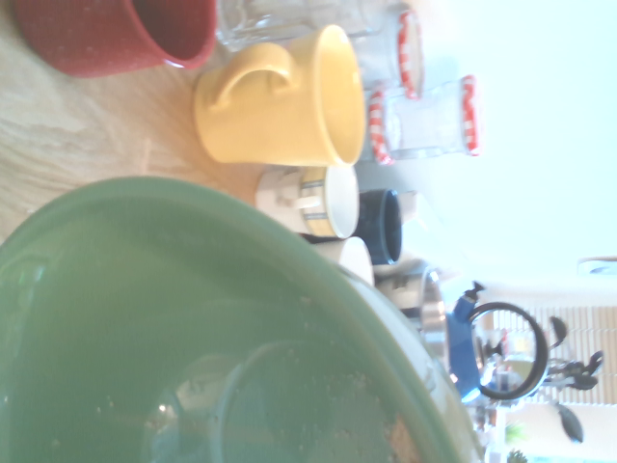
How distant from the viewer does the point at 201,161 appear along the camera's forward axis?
1.571 feet

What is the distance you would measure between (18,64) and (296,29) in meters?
0.266

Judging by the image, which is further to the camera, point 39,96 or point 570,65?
point 570,65

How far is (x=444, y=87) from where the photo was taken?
1.971 feet

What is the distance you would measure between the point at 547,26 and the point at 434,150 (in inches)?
6.54

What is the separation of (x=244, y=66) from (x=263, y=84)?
31 mm

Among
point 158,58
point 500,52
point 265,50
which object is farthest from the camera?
point 500,52

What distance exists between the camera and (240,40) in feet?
1.715

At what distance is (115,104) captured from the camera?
0.394 meters

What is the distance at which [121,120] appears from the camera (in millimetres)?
399

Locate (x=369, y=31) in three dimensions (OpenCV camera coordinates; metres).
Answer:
(0.054, -0.177, 0.534)

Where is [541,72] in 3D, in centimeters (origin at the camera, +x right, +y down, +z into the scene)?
(26.1, -17.3, 66.5)

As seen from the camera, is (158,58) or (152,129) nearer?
(158,58)

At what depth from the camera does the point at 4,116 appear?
1.040ft

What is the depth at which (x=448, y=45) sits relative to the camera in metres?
0.635

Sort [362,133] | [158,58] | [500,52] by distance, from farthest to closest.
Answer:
1. [500,52]
2. [362,133]
3. [158,58]

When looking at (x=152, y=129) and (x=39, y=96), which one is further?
(x=152, y=129)

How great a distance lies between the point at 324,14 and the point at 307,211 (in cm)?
17.3

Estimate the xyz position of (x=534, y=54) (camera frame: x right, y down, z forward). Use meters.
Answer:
(0.243, -0.186, 0.639)

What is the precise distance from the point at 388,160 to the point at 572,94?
0.239 m

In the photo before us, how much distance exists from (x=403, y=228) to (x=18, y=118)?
0.491 meters

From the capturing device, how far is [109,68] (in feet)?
1.095

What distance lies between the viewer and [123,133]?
0.400 meters
